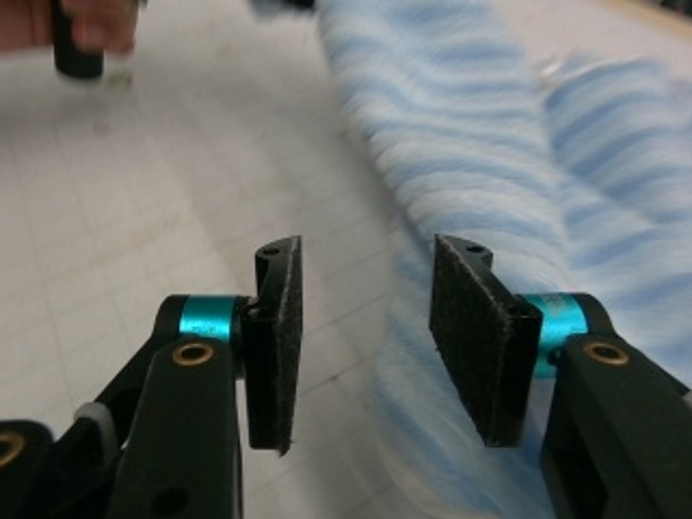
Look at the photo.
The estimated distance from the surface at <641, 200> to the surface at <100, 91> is 12.7 in.
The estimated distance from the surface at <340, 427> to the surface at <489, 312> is 3.7 in.
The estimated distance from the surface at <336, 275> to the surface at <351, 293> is 0.4 in.
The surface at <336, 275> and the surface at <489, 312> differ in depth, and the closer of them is the surface at <489, 312>.
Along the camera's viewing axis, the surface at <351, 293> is 7.7 in out.
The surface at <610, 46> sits 13.1 in from the camera.
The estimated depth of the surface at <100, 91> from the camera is 12.1 in.
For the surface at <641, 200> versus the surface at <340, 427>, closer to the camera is the surface at <340, 427>.
